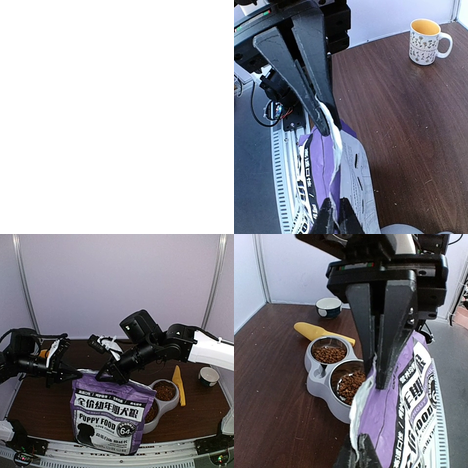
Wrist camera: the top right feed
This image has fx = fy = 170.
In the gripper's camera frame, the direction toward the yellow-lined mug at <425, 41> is up.
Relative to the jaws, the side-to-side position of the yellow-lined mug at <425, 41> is 24.1 cm to the right.
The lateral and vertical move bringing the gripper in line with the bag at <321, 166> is 1.1 cm to the left and 0.4 cm up.
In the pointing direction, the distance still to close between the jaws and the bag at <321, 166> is 3.3 cm.
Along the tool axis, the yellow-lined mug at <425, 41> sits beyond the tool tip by 34.9 cm.
